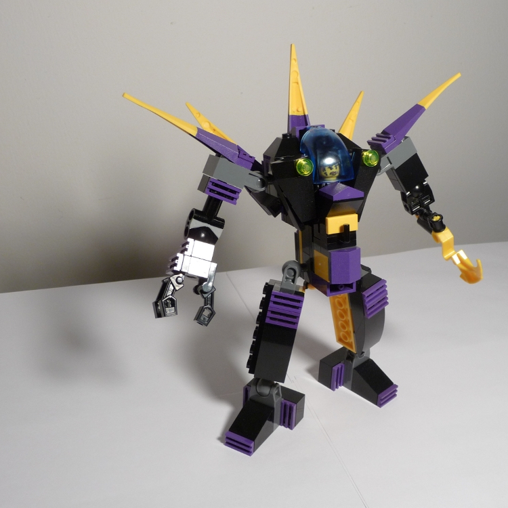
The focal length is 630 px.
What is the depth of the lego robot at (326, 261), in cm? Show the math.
Edges: (293, 44), (291, 430)
True size ≈ 20.7 cm
Size in pixels = √((293 − 291)² + (430 − 44)²) = 386 px
Distance from the camera = focal length × true size ÷ size in pixels = 630 × 20.7 ÷ 386 = 33.8 cm
